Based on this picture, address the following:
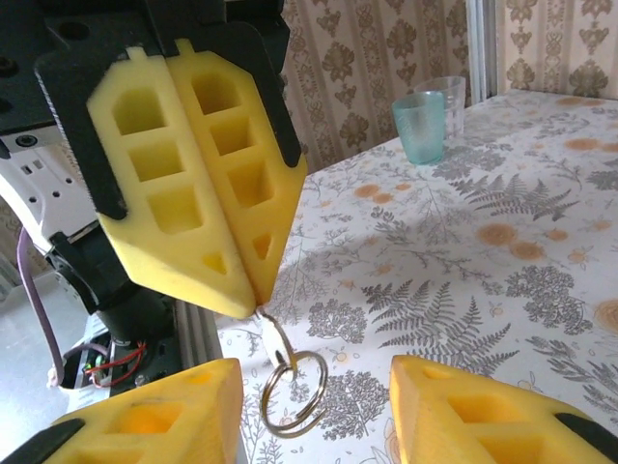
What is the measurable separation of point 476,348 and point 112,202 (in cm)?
30.5

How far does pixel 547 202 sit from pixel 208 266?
0.464 m

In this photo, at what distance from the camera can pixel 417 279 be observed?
39.3 cm

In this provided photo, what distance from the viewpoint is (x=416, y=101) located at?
1.986 feet

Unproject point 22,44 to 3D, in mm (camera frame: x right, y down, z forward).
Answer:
(-69, -45, 89)

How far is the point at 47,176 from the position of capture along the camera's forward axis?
335 millimetres

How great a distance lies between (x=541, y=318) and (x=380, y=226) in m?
0.221

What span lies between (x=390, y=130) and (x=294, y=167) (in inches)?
30.25

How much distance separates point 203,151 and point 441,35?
83.5 centimetres

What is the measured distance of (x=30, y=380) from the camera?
1.407ft

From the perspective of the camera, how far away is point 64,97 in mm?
78

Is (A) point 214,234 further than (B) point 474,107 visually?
No

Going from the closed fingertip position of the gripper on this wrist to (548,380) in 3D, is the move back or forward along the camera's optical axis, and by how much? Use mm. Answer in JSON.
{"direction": "forward", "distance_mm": 176}

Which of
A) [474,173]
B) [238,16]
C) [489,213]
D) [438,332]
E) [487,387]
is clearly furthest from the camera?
[474,173]

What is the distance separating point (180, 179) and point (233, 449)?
0.062 metres

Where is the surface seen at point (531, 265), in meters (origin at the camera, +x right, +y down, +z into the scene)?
(0.214, 0.033, 0.364)

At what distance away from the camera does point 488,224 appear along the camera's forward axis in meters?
0.435

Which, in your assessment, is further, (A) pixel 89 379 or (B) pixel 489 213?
(B) pixel 489 213

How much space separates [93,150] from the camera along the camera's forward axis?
8.0cm

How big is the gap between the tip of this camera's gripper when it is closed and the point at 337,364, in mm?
253

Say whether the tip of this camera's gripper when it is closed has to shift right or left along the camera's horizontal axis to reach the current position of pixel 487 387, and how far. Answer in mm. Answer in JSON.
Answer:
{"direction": "right", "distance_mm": 33}

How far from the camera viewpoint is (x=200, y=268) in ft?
0.281

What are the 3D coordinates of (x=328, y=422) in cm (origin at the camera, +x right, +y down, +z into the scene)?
(1.3, 14.7, 28.9)

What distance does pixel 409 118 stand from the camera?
1.826 ft

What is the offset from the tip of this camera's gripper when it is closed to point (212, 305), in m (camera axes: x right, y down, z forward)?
(-0.026, -0.017, 0.000)

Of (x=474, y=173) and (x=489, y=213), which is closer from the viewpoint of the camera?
(x=489, y=213)

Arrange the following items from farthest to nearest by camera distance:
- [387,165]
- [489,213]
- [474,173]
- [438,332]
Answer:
[387,165]
[474,173]
[489,213]
[438,332]
